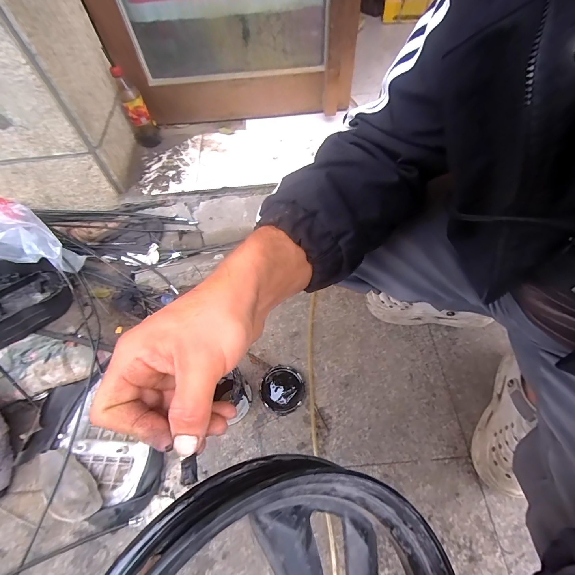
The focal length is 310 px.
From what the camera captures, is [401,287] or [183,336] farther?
[401,287]

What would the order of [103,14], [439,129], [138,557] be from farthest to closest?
[103,14], [439,129], [138,557]

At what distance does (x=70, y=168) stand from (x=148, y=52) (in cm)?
45.1

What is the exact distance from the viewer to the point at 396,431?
0.619 meters

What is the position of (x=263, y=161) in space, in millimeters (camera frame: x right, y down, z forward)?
(-73, -378, 932)

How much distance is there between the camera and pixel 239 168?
0.915 m

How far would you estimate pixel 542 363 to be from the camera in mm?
412

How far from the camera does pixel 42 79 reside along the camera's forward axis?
613mm

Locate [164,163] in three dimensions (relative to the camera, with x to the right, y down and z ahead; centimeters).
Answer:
(-37.5, -37.8, 94.4)

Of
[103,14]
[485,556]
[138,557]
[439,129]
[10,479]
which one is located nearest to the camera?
[138,557]

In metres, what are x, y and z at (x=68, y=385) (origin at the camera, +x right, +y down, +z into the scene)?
(-0.473, 0.213, 0.671)

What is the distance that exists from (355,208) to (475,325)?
551 mm

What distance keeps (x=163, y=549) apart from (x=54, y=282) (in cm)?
81.4

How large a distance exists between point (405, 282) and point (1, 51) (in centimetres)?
81.9

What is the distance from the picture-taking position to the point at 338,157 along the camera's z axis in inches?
12.06

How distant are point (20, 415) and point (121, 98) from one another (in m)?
0.833

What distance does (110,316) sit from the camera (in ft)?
2.460

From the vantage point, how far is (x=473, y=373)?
667 millimetres

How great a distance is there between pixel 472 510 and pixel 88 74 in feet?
4.029

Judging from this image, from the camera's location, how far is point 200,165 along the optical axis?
0.927m

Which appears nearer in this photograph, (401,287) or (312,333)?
(401,287)

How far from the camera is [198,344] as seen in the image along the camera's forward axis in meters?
0.190

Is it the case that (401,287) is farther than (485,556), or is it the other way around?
(485,556)
